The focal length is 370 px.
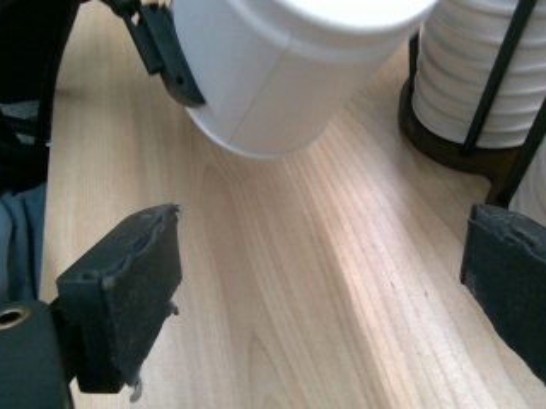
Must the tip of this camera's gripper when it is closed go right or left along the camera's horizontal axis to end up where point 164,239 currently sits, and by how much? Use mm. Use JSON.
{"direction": "left", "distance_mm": 39}

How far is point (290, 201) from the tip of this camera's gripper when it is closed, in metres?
0.128

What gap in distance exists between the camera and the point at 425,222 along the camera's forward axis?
212 mm

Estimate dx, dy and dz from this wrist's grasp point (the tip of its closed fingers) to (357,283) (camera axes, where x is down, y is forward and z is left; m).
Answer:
(0.037, 0.090, -0.032)

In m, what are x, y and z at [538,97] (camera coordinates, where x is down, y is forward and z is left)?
(-0.054, 0.179, -0.133)

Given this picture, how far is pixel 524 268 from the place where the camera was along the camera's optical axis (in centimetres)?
7.1

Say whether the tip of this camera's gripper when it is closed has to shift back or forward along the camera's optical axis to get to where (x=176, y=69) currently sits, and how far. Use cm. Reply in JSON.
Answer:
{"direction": "forward", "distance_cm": 4.0}

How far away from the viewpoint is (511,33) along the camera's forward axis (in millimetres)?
151

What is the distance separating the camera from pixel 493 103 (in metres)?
0.186

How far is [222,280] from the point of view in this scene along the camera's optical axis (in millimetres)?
220

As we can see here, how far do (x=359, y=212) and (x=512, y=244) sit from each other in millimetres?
151

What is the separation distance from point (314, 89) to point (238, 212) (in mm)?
133

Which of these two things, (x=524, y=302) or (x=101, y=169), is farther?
(x=101, y=169)

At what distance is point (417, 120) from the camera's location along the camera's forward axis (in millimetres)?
238

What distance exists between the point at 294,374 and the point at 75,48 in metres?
0.394

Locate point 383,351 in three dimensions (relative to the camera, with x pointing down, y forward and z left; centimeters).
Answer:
(7.3, 18.1, -5.5)

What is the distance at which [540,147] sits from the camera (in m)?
0.160

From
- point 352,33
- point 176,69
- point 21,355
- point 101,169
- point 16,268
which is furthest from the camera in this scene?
point 101,169

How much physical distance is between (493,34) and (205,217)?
0.187 metres

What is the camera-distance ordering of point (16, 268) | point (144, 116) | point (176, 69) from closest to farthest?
point (176, 69)
point (16, 268)
point (144, 116)

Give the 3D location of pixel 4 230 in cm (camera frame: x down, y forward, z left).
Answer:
(1.7, 24.8, 17.4)

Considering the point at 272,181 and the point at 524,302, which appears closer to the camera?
the point at 524,302

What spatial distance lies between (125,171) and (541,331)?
276mm

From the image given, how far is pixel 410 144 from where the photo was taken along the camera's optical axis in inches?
9.63

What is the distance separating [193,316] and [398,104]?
20.0 cm

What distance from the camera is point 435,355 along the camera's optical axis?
0.573ft

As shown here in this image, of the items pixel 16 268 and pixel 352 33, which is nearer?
pixel 352 33
